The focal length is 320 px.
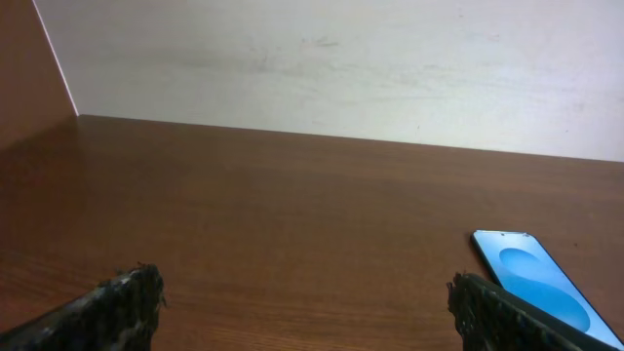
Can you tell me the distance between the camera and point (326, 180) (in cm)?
48.1

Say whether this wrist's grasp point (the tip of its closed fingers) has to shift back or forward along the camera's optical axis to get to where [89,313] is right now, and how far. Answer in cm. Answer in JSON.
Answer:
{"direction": "back", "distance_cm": 2.8}

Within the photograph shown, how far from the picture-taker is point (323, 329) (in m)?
0.270

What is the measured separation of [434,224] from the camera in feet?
1.314

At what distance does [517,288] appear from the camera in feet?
1.008

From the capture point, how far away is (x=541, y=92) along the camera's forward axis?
545mm

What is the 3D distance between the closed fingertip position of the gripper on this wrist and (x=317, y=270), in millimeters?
240

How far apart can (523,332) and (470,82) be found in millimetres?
570

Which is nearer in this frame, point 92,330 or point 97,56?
point 92,330

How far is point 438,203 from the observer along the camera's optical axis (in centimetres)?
44.3

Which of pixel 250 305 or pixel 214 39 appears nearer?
pixel 250 305

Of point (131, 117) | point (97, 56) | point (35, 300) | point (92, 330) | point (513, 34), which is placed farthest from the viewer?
point (131, 117)

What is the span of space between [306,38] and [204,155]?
266mm

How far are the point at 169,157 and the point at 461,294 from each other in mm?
517

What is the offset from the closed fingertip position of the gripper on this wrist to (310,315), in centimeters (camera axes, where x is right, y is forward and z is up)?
(-0.1, 18.6, -9.0)

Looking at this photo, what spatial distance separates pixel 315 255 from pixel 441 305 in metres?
0.132

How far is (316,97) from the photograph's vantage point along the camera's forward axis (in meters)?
0.594

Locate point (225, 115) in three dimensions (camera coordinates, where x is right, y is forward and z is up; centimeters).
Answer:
(-17.4, 63.3, 12.1)

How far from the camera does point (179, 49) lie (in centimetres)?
57.4

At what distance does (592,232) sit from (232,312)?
0.450 m

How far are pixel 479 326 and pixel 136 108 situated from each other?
0.715 meters

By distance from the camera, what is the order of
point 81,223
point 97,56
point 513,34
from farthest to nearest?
point 97,56
point 513,34
point 81,223

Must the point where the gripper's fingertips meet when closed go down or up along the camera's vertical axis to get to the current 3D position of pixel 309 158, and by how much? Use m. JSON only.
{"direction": "up", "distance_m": 0.064}

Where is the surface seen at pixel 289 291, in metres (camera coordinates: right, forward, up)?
(-0.023, 0.303, -0.110)

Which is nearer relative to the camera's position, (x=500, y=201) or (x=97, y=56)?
(x=500, y=201)

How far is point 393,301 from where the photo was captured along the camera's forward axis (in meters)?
0.298

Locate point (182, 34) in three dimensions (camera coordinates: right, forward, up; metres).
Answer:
(-0.232, 0.561, 0.252)
